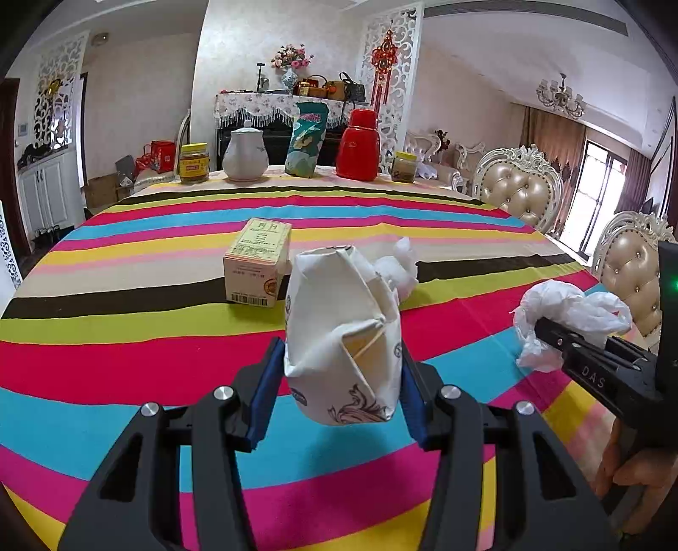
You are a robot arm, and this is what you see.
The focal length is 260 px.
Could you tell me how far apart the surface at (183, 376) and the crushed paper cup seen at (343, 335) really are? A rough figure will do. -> approx. 152 mm
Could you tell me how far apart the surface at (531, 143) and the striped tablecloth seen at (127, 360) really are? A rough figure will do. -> approx. 6174 mm
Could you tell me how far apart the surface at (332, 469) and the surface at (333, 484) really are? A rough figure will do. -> approx. 10 mm
